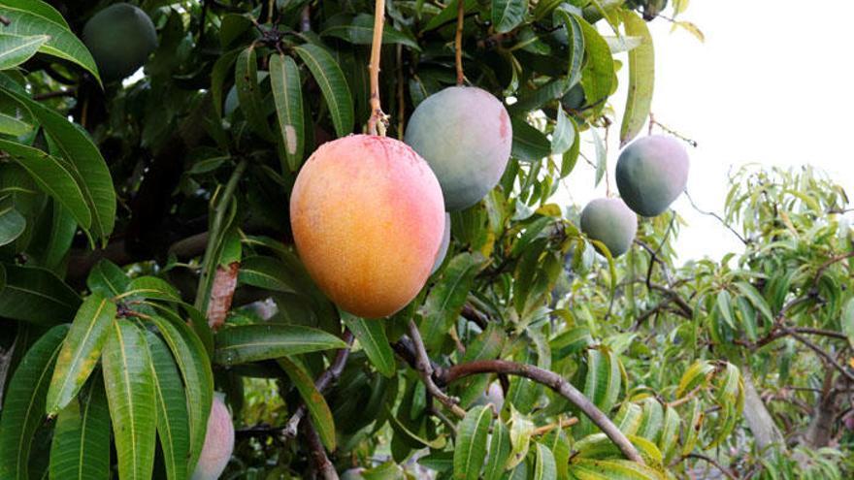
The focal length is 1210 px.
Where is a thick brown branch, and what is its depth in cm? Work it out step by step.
Pixel: (555, 387)
Edges: (454, 366), (642, 459)
Size in pixels = sqrt((642 - 454)**2 + (459 - 366)**2) = 210 px
Real size ~ 23.4 cm
Distance from the camera = focal length * real size / size in pixels = 1210 * 23.4 / 210 = 134.8 cm
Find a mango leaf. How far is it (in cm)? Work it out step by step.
Pixel: (638, 78)
Edges: (630, 141), (640, 17)
Size in pixels = sqrt((640 - 630)**2 + (141 - 17)**2) = 124 px
Real size ~ 13.4 cm
Distance from the camera = focal length * real size / size in pixels = 1210 * 13.4 / 124 = 130.8 cm
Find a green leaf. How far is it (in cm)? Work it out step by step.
Pixel: (192, 377)
Edges: (177, 315), (194, 468)
Size in pixels = sqrt((194 - 177)**2 + (468 - 315)**2) = 154 px
Real size ~ 13.5 cm
Distance from the camera = focal length * real size / size in pixels = 1210 * 13.5 / 154 = 106.1 cm
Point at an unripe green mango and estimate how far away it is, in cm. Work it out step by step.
Pixel: (462, 142)
Edges: (451, 87), (475, 203)
Size in pixels = sqrt((475 - 451)**2 + (203 - 87)**2) = 118 px
Real size ~ 11.0 cm
Distance from the camera = focal length * real size / size in pixels = 1210 * 11.0 / 118 = 112.8 cm
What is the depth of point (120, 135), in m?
1.745
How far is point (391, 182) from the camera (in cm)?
98.5
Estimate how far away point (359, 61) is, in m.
1.302
